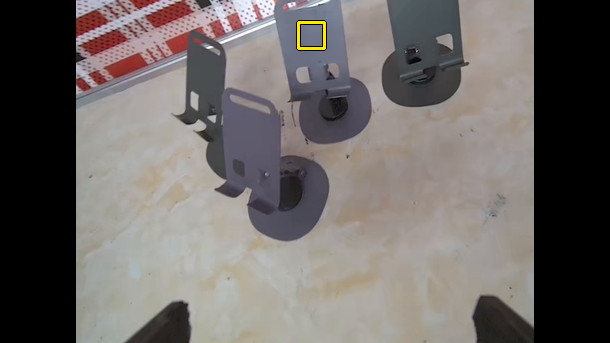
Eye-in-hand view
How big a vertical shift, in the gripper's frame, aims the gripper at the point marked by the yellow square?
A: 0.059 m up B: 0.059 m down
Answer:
A
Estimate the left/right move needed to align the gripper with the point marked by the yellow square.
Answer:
0.015 m to the left
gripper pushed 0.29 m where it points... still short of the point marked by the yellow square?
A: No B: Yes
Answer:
A
